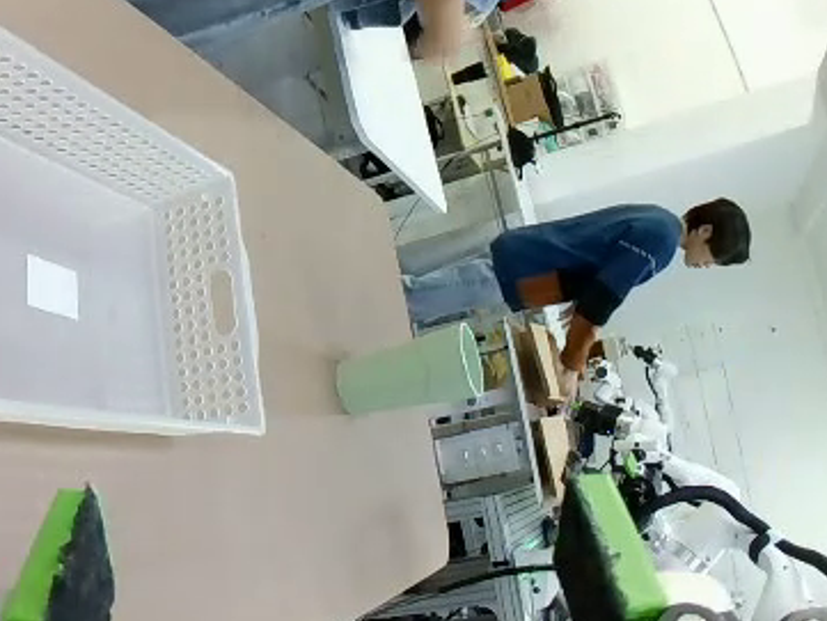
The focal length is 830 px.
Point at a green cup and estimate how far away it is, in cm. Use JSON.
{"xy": [434, 367], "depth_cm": 92.4}
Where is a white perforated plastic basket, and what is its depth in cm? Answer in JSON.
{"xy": [76, 287], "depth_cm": 55.8}
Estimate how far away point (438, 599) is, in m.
2.72
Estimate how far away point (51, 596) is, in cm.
10.5
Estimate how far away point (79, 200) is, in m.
0.59
